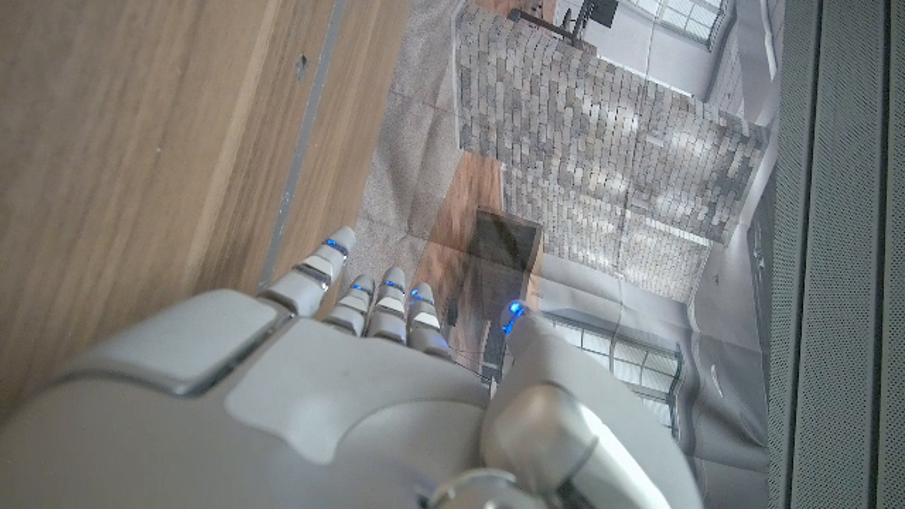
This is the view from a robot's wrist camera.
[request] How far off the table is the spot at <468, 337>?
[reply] Approx. 21.9 cm.
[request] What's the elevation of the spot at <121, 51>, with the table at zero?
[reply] Approx. 0.0 cm.
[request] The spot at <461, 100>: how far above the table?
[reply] Approx. 12.2 cm.
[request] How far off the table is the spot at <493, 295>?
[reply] Approx. 24.8 cm.
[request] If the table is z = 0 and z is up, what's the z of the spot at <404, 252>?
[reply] Approx. 8.3 cm.
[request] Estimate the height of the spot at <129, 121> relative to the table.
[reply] Approx. 0.0 cm.
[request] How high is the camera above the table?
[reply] Approx. 10.5 cm.
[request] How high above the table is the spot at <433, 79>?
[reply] Approx. 6.3 cm.
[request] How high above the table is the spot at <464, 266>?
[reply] Approx. 19.0 cm.
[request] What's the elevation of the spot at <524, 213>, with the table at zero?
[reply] Approx. 27.7 cm.
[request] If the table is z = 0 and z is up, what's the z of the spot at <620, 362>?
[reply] Approx. 50.6 cm.
